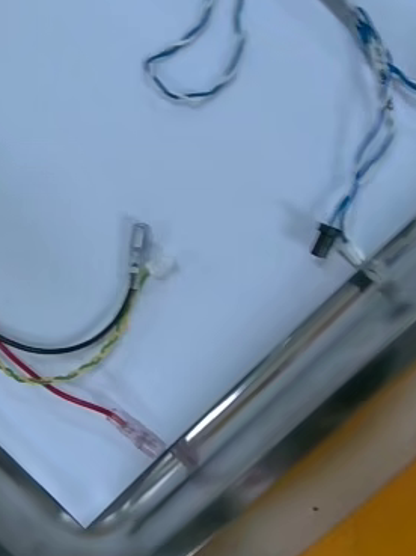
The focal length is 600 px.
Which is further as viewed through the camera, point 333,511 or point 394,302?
point 333,511

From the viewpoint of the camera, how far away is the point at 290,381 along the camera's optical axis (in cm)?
20.2

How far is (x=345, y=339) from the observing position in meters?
0.194

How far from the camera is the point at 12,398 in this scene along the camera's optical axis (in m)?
0.219

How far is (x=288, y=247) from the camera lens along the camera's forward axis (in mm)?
200

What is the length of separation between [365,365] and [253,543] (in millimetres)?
97

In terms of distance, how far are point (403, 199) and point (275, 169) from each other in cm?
4.2

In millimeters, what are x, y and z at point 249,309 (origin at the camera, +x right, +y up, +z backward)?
(14, -11, -206)

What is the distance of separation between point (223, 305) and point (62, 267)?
0.058m

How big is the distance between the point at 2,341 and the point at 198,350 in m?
0.072

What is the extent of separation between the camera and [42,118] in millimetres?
197

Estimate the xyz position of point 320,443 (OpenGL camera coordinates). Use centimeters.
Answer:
(3.4, -5.1, -18.2)

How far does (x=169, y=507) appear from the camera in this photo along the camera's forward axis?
21.0 cm

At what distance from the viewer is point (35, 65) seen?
0.194 m

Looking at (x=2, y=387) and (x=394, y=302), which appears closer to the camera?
(x=394, y=302)

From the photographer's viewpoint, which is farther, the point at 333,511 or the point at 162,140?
the point at 333,511

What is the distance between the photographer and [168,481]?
0.217 meters

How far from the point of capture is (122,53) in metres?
0.192

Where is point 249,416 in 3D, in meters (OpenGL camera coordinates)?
(0.014, -0.048, -0.206)

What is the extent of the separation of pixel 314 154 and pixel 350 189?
1.6cm

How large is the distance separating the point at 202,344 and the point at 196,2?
0.111m
